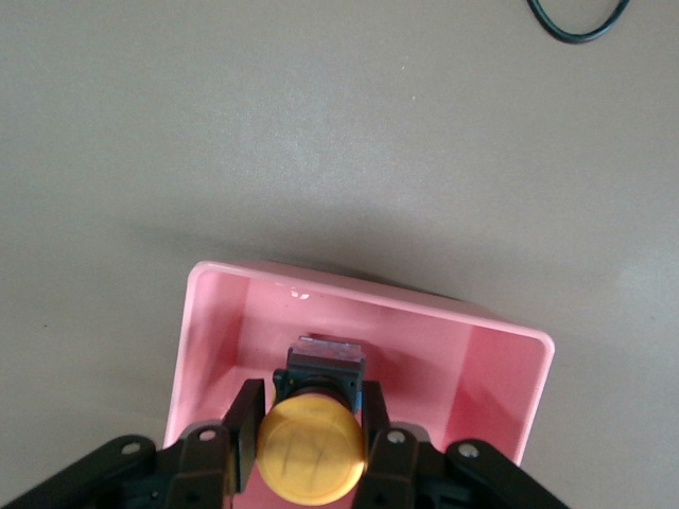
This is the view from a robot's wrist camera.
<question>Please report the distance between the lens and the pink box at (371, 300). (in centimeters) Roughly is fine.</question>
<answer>Approximately 16 centimeters.</answer>
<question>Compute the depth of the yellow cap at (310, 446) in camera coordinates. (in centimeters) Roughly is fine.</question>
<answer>It's 14 centimeters away.</answer>
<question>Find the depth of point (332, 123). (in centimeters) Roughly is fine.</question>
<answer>Around 22 centimeters.</answer>
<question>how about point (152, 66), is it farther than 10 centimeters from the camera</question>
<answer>Yep</answer>
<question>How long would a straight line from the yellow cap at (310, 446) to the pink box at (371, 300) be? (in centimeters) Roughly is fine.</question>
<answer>roughly 6 centimeters</answer>
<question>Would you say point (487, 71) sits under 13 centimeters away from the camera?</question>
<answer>Nope</answer>
